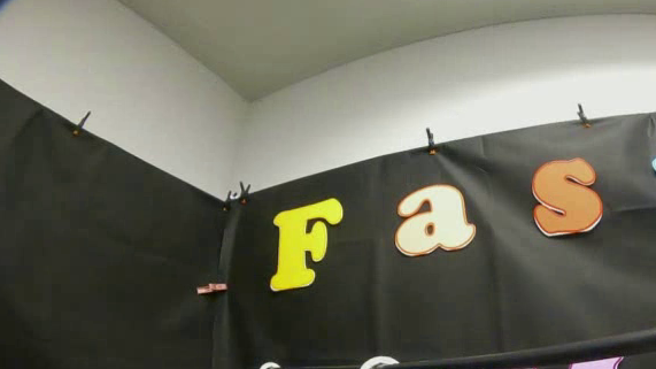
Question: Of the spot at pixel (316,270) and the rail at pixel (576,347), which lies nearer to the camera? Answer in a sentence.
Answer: For the spot at pixel (316,270) versus the rail at pixel (576,347), closer to the camera is the rail at pixel (576,347).

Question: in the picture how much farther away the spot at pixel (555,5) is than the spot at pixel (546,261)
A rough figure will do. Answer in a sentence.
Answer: The depth offset of the spot at pixel (555,5) relative to the spot at pixel (546,261) is 96 centimeters.

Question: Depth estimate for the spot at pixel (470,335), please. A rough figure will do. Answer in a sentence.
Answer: The range from the camera to the spot at pixel (470,335) is 74 centimeters.

